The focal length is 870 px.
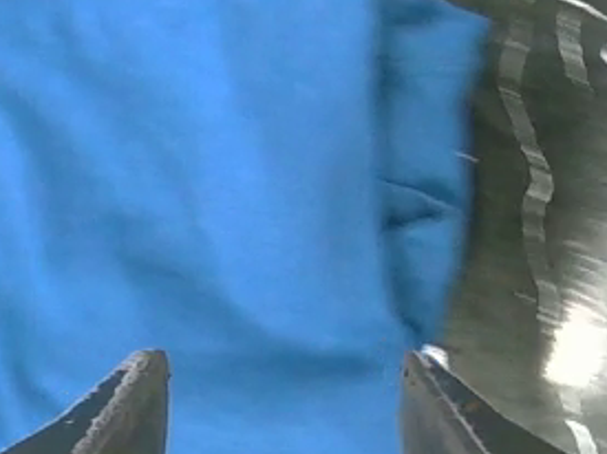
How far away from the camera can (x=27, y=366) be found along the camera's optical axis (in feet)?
1.078

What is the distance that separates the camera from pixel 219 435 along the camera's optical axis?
12.23 inches

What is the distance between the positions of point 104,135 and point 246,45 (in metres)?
0.065

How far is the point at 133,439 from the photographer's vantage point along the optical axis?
0.117 m

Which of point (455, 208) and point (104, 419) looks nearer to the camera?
point (104, 419)

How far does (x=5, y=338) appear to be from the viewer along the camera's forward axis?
0.333 metres

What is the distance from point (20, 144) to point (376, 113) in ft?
0.462

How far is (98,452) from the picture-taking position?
0.323ft

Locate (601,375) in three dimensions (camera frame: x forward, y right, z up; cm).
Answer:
(30.7, 10.6, -5.3)

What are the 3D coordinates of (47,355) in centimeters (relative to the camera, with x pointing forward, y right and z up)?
(32.6, -9.8, -4.9)

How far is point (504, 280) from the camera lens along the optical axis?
315 mm

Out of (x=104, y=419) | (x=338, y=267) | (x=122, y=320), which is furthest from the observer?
(x=122, y=320)

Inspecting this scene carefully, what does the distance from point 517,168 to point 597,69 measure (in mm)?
44

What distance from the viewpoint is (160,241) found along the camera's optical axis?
0.320m

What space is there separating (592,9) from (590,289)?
9.9 centimetres

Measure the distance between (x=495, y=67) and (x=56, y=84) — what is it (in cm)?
16.5

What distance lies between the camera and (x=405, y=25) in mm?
306

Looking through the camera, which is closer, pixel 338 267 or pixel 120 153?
pixel 338 267

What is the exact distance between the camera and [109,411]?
11.3cm

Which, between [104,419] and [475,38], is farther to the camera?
[475,38]

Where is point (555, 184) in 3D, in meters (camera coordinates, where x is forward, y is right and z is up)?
(0.311, 0.090, 0.015)

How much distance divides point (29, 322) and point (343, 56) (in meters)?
0.156

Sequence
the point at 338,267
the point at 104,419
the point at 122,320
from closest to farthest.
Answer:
the point at 104,419 < the point at 338,267 < the point at 122,320
